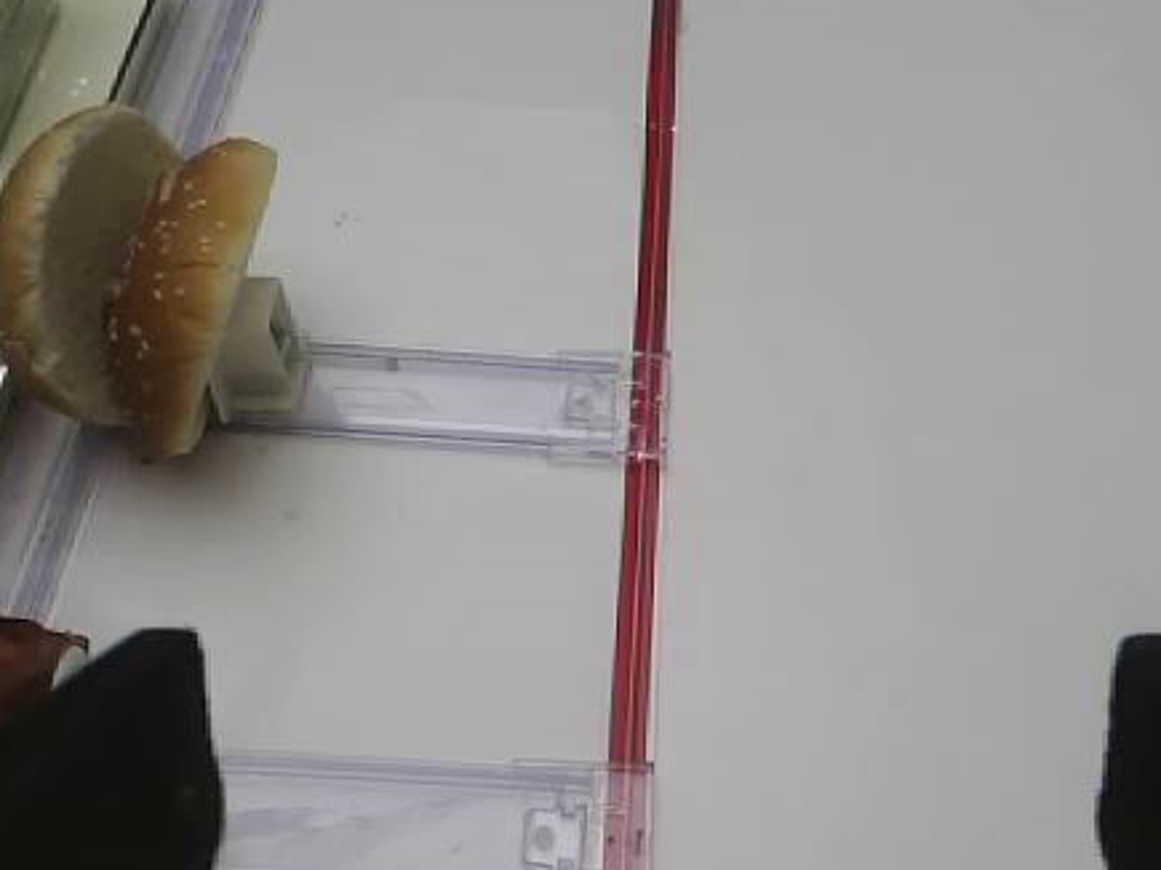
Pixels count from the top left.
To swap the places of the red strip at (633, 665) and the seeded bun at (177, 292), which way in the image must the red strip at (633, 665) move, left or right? left
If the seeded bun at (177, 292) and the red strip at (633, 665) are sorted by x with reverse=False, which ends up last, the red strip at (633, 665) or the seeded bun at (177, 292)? the red strip
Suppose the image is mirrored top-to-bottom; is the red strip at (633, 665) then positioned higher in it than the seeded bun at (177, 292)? yes
